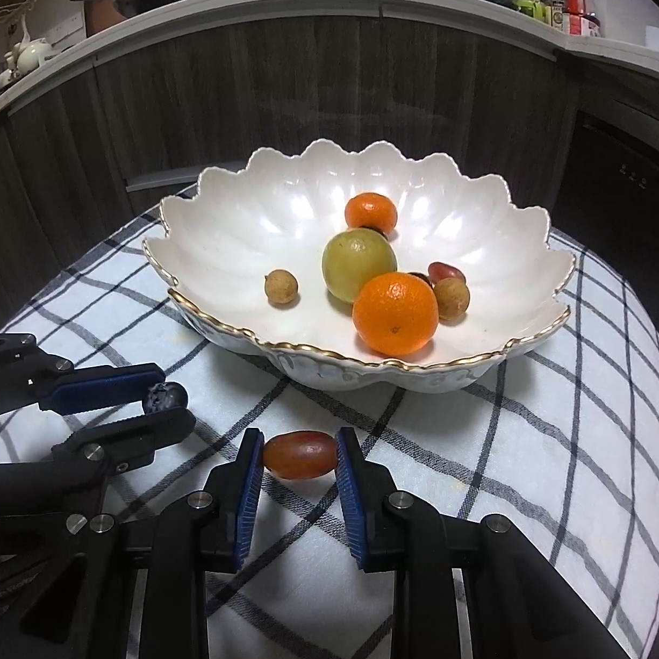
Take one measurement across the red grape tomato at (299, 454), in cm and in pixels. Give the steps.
True size ≈ 1.8 cm
Edge pixels: (299, 430), (299, 480)
Apparent size = 480 - 430 = 50 px
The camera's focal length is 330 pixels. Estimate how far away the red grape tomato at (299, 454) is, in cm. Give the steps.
Depth = focal length × true size / apparent size = 330 × 1.8 / 50 = 11.9 cm
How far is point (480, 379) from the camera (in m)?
0.176
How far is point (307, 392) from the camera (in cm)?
18.1
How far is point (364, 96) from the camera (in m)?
0.468
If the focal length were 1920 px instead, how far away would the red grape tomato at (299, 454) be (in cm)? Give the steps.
Depth = focal length × true size / apparent size = 1920 × 1.8 / 50 = 69.1 cm
